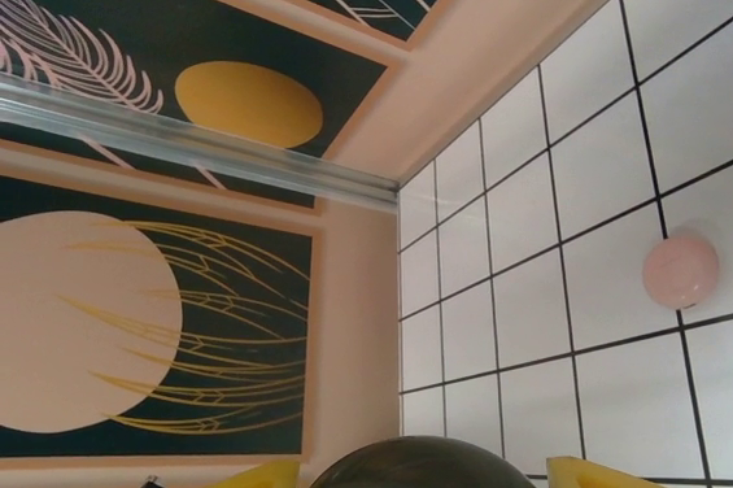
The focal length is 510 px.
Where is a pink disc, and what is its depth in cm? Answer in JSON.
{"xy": [680, 269], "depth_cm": 34.1}
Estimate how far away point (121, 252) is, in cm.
62.3
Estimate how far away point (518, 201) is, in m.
0.521
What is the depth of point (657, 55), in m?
0.396
